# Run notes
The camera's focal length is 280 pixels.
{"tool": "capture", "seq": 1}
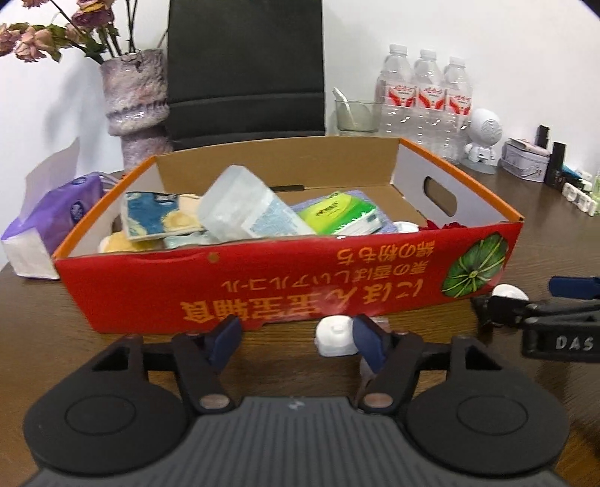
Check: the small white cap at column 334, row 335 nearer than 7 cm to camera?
no
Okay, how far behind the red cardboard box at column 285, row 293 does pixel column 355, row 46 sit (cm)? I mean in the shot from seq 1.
That's about 26.1 cm.
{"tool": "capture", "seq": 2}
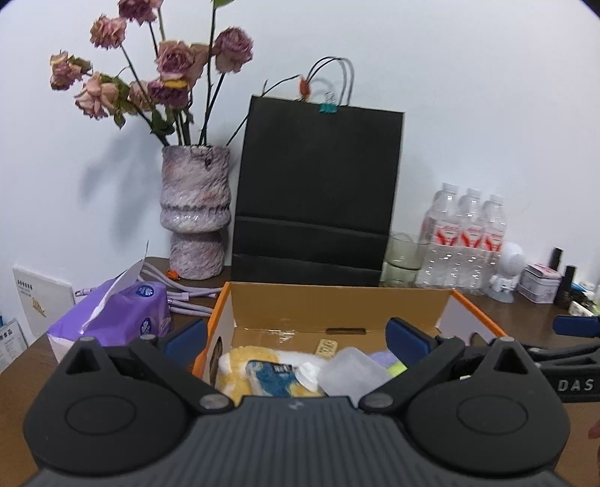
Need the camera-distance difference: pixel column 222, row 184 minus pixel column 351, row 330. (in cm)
Close to 8.7 cm.
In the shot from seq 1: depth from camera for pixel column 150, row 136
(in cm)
I'd estimate 42.9 cm.
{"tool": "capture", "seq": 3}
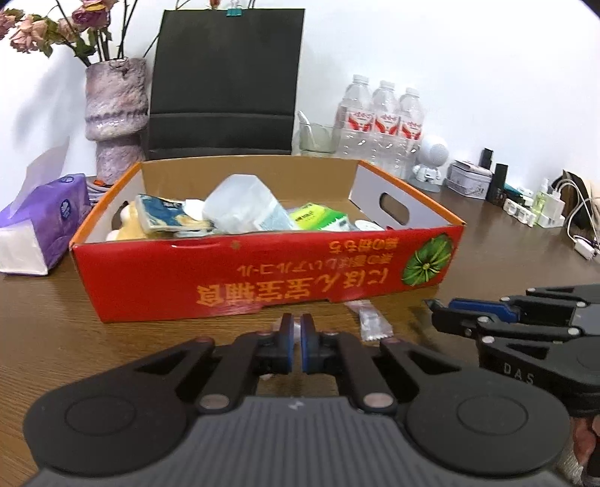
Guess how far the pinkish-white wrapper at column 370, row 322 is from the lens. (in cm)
20.7 cm.
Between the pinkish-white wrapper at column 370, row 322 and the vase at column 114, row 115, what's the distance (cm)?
Roughly 50.4 cm in a straight line.
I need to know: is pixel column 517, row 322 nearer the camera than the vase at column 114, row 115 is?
yes
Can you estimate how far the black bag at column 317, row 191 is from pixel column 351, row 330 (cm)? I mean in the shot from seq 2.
Estimated: 21.9 cm.
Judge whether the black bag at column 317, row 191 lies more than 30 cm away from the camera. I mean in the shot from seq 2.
yes
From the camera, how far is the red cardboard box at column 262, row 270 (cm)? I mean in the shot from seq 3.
19.0 cm.
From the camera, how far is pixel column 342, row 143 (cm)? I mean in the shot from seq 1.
33.6 cm or so.
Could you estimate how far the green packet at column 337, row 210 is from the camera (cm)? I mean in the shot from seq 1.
It's 22.3 cm away.
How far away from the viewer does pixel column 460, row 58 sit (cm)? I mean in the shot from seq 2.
The camera is 42.5 cm from pixel column 460, row 58.
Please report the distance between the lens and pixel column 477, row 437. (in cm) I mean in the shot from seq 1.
It's roughly 4.0 cm from the lens.
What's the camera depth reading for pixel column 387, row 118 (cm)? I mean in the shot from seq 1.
Roughly 45.6 cm.
